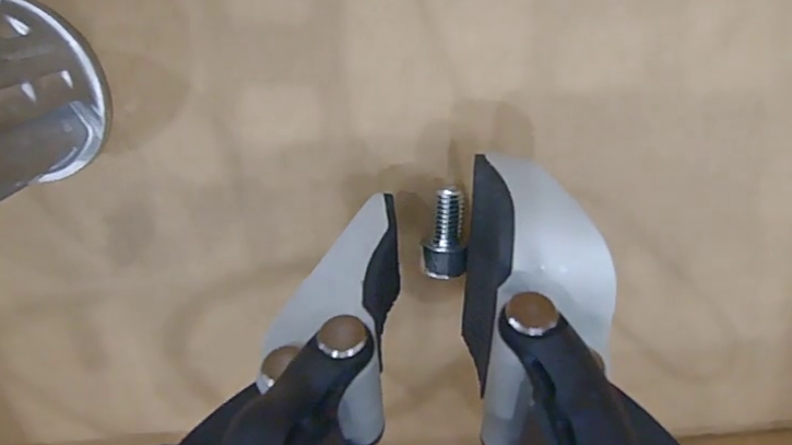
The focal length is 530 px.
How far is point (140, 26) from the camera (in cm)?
11.7
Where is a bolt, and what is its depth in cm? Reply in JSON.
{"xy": [446, 255], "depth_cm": 12.7}
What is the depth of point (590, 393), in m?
0.076
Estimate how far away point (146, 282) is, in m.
0.144
